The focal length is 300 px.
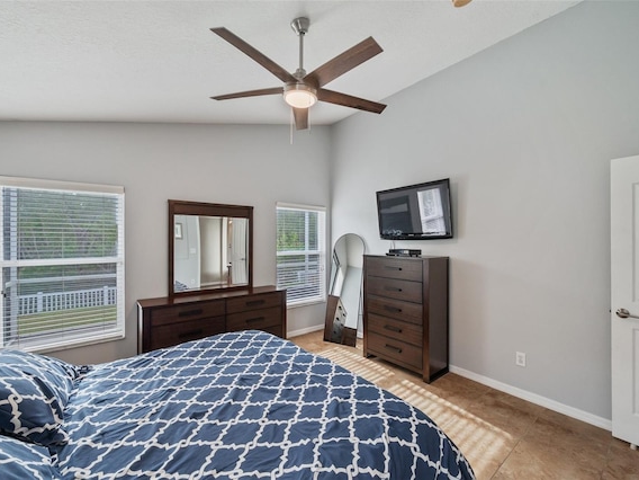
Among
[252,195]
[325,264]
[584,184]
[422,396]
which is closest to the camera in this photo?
[584,184]

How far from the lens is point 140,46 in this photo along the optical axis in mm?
1856

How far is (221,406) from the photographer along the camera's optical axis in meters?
1.37

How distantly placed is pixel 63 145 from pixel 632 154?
4562 mm

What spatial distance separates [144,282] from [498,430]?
343cm

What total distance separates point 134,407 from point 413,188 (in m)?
3.03

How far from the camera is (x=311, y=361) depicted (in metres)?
1.85

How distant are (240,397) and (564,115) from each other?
10.0 feet

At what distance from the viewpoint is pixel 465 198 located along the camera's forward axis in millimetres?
2968

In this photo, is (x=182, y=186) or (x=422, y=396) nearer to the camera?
(x=422, y=396)

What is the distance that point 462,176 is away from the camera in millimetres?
2988

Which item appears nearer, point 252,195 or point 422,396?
point 422,396

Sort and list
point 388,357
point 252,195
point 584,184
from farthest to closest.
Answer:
1. point 252,195
2. point 388,357
3. point 584,184

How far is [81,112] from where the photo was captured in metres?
2.63

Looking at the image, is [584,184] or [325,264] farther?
[325,264]

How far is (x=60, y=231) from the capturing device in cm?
279

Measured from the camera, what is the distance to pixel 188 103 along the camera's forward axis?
2.79m

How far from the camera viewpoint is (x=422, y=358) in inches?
114

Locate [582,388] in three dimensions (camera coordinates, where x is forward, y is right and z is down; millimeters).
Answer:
(2211, 2025, 1140)

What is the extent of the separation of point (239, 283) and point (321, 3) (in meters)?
2.96

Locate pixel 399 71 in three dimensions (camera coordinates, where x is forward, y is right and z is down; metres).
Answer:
(3.05, 0.84, -1.74)

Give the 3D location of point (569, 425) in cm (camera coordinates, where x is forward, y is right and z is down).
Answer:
(214, 187, 138)

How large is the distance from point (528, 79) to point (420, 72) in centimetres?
105
